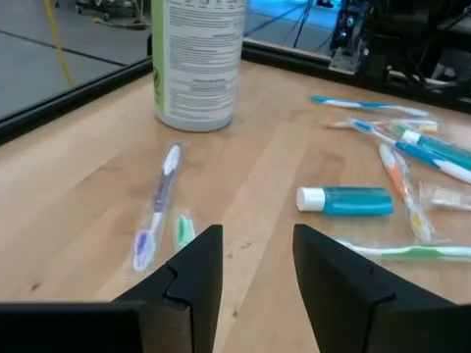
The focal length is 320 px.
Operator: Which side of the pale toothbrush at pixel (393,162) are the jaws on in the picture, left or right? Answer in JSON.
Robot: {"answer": "left"}
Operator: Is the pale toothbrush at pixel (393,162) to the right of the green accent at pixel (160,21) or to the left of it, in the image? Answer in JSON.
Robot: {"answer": "right"}
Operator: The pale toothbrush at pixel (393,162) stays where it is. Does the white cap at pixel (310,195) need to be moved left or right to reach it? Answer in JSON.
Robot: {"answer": "right"}
